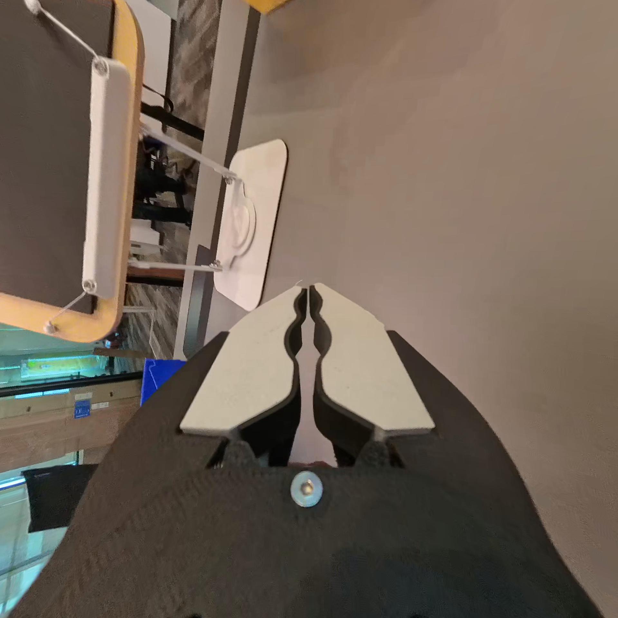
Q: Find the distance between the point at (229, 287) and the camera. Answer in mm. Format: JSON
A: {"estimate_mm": 421}
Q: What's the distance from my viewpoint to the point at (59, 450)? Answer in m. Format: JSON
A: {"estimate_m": 2.894}
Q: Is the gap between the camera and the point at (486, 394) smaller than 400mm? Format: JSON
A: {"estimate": true}
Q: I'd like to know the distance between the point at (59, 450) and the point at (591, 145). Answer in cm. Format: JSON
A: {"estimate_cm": 435.5}
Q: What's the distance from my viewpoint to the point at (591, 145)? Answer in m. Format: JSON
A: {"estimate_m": 0.126}
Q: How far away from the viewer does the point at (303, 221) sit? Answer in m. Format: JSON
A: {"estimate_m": 0.289}
